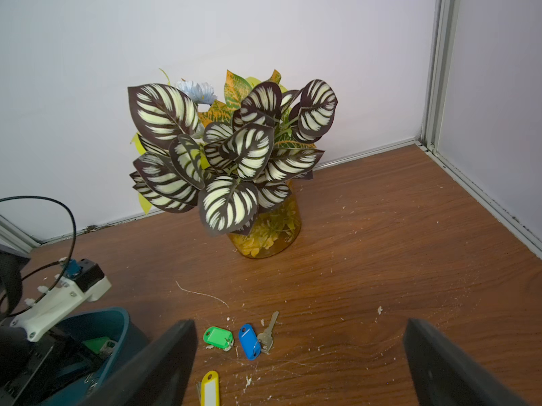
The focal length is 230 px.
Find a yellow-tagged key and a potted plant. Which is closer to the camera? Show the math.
Yellow-tagged key: at (209, 381), depth ≈ 29.5 cm
Potted plant: at (223, 158), depth ≈ 22.9 cm
Compare the depths: 22.9 < 29.5
Closer to the camera: potted plant
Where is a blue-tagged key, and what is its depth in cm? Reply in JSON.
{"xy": [248, 339], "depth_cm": 32.0}
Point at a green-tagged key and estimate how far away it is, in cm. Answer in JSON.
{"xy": [218, 337], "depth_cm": 33.3}
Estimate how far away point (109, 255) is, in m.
0.575
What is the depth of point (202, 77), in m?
0.482
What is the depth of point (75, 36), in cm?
42.9
